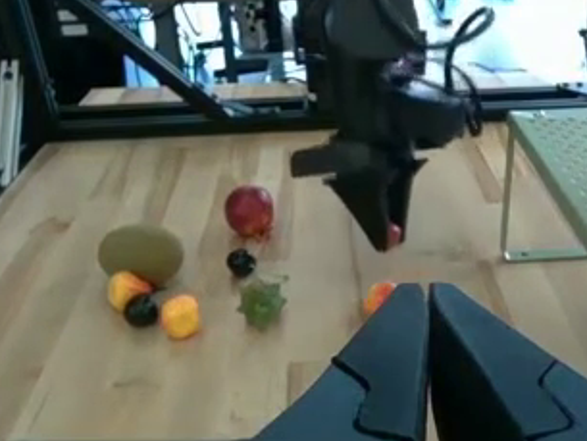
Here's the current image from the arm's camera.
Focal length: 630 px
The real-world width of the kiwi at 141,249 is close to 3.9 centimeters.
The estimate for the length of the kiwi at 141,249 is 6.9 centimeters.
